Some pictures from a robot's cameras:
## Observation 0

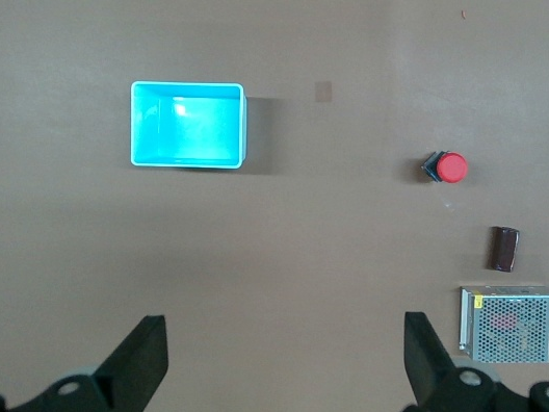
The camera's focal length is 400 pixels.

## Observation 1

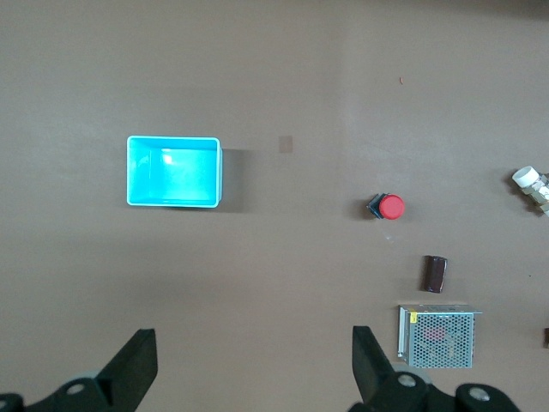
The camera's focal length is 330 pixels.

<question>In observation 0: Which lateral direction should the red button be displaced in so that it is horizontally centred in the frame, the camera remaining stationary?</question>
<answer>Left</answer>
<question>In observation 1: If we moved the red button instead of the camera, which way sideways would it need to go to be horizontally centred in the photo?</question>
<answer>Left</answer>
